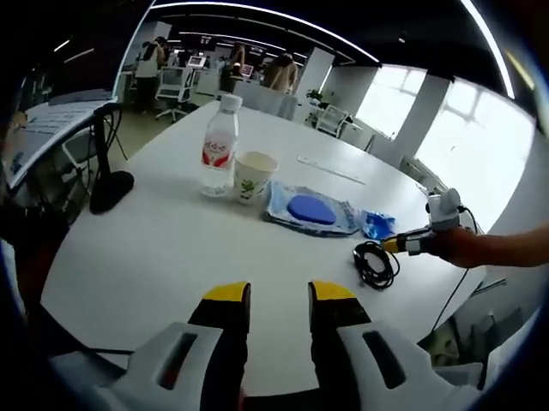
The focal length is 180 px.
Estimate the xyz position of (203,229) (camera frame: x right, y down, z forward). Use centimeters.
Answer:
(-11.3, 3.7, 25.1)

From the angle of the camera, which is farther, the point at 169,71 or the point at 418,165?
the point at 418,165

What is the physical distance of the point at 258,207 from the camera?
13.06 inches

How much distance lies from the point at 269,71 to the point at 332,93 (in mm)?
3651

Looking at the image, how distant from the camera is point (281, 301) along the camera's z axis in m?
0.209

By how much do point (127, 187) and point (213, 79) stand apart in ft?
16.258

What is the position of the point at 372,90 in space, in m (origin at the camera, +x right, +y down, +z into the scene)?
(2.280, -2.806, 3.380)

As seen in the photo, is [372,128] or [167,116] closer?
[167,116]

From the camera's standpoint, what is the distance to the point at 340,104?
14.795 feet

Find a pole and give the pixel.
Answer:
[111,190]

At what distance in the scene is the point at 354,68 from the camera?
156.30 inches

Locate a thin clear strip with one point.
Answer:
(334, 169)

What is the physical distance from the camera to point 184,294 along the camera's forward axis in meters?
0.170

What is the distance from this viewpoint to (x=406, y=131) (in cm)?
247.7

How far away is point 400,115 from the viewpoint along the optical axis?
262.9 centimetres

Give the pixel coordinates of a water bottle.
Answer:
[217,145]

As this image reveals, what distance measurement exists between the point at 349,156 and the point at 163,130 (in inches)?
93.21

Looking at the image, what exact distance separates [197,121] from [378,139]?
5.085ft

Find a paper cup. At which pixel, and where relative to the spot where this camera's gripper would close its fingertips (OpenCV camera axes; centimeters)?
(254, 175), offset (-3.8, -9.5, 15.8)

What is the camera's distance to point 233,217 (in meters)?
0.290

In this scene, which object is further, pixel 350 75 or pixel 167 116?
pixel 350 75
